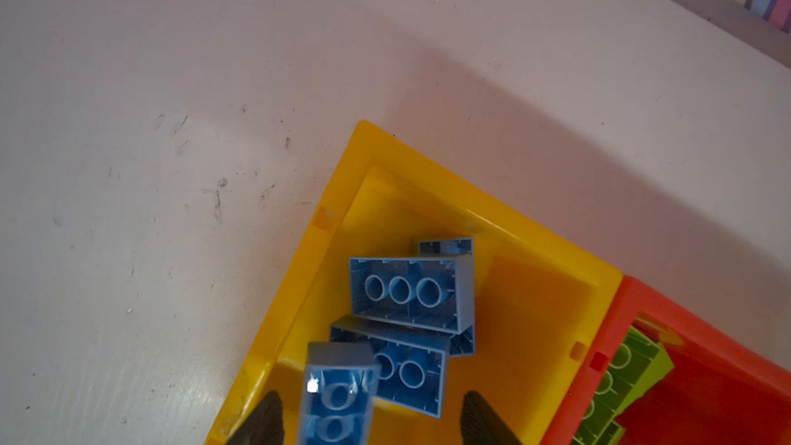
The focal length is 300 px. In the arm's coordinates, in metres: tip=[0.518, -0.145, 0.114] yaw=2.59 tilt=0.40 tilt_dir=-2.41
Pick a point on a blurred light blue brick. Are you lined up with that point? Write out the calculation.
Blurred light blue brick: at (332, 423)
Where the gripper would land: (362, 374)
Offset right in the image ≈ -0.011 m
Offset up in the image ≈ -0.018 m
Image right, in the arm's axes = (cos(yaw), sin(yaw)) = (cos(2.59), sin(2.59)) = (-0.852, 0.524)
Image up, in the arm's axes = (-sin(yaw), cos(yaw)) = (-0.524, -0.852)
Move = offset right × image right + offset up × image up = -0.011 × (-0.852, 0.524) + (-0.018) × (-0.524, -0.852) = (0.019, 0.010) m
Goal = tip + move = (0.518, -0.145) + (0.019, 0.010) = (0.537, -0.135) m
Distance to move = √(0.019² + 0.010²) = 0.021 m
Lined up (within 0.02 m)? 0.021 ≥ 0.02, so no
